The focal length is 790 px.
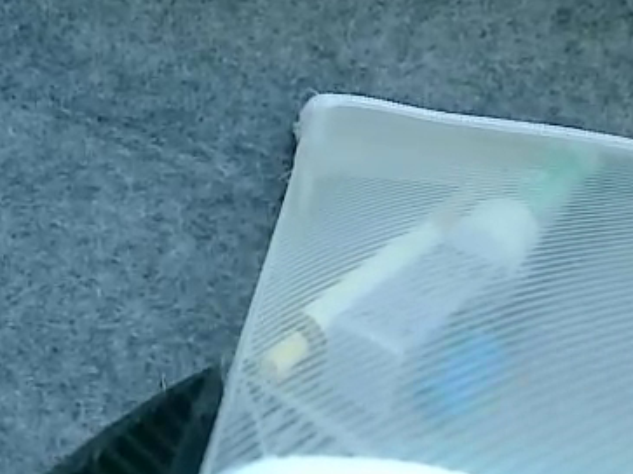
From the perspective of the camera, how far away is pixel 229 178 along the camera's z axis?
0.28 meters

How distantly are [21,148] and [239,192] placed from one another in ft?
0.26

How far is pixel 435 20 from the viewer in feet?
0.94

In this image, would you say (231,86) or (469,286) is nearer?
(469,286)

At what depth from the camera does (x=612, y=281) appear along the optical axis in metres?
0.25

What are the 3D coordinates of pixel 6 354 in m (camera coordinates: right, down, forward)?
(-0.106, 0.040, 0.261)

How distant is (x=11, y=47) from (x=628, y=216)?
8.61 inches

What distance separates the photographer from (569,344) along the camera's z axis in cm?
24.7

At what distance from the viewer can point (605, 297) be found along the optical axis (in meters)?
0.25

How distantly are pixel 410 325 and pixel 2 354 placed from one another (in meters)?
0.14

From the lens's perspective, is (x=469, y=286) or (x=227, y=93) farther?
(x=227, y=93)

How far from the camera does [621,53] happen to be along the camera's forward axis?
0.945 ft

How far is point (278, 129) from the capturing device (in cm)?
27.9

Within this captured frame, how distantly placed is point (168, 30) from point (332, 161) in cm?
7.7

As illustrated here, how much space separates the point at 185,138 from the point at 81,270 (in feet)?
0.19

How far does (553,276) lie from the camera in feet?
0.82

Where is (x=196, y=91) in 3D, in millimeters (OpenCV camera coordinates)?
(-43, -52, 280)

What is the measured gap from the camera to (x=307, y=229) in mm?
259

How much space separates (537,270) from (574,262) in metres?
0.01

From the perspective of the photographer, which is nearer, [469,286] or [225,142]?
[469,286]

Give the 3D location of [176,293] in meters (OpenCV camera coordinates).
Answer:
(-0.048, 0.019, 0.267)
